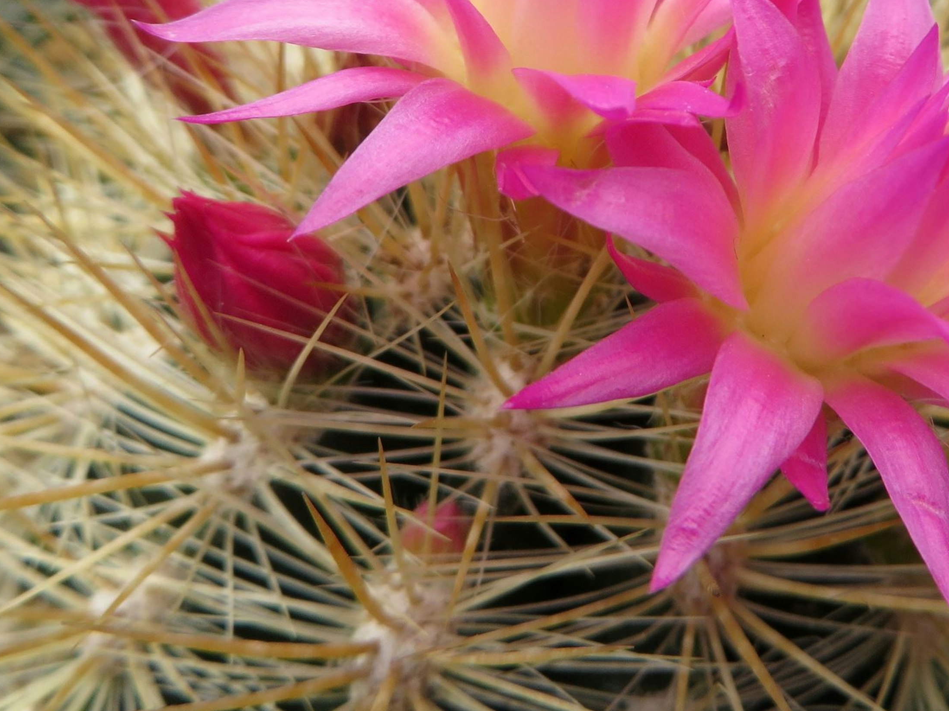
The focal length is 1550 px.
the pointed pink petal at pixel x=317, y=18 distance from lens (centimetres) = 8.4
